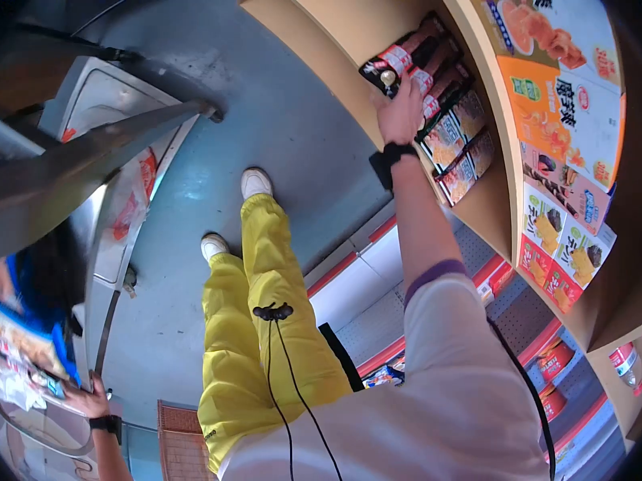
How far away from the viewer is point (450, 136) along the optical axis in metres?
0.533

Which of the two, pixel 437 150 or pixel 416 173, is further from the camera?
pixel 437 150

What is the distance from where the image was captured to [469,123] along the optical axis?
0.523 meters

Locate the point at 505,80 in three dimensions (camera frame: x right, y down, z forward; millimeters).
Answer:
(203, -177, 168)

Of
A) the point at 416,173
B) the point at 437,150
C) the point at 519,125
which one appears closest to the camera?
the point at 519,125

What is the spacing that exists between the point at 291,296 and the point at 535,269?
556mm

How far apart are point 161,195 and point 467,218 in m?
1.039

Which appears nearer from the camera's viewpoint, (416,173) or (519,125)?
(519,125)

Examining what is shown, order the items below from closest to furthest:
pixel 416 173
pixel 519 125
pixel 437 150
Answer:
pixel 519 125 → pixel 416 173 → pixel 437 150

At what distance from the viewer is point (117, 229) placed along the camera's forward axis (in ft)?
1.836

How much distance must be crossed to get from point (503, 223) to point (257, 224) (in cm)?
74.5

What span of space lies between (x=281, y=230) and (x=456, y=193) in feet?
1.811

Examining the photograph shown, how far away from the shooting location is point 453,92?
473mm

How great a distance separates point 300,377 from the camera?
1.406ft

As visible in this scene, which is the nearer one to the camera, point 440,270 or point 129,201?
point 440,270

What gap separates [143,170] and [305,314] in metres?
0.551

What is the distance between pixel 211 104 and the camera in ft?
1.826

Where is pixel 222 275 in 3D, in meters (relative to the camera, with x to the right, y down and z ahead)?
(-0.363, 0.127, 0.851)

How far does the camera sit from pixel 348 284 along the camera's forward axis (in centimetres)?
107.2

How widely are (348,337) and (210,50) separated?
54.99 inches

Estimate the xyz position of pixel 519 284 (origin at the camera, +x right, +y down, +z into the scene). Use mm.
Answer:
(910, 195, 839)

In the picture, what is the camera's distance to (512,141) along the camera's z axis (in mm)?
225

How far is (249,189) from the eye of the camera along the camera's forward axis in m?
0.798
